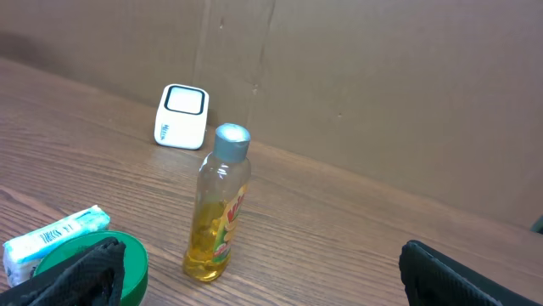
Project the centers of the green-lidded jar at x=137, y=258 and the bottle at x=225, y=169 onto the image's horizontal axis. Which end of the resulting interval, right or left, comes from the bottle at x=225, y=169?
right
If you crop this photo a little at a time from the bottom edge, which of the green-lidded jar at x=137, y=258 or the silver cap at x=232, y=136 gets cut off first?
the green-lidded jar
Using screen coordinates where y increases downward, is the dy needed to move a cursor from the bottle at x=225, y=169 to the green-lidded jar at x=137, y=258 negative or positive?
positive
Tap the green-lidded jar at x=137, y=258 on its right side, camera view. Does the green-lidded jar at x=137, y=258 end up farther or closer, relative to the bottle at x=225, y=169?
farther
